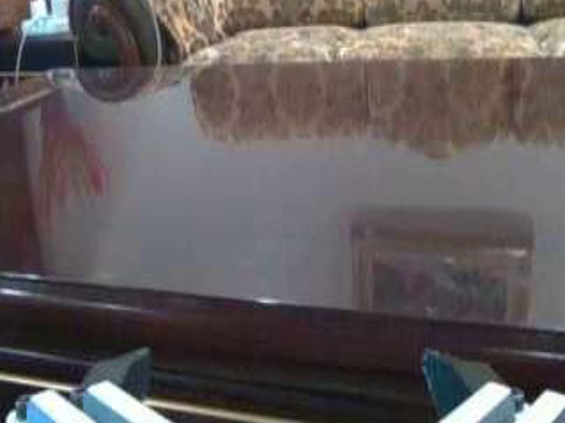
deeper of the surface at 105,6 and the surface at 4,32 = surface at 4,32
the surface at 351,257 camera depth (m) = 0.519
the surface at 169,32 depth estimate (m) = 1.805
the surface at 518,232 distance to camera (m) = 0.536
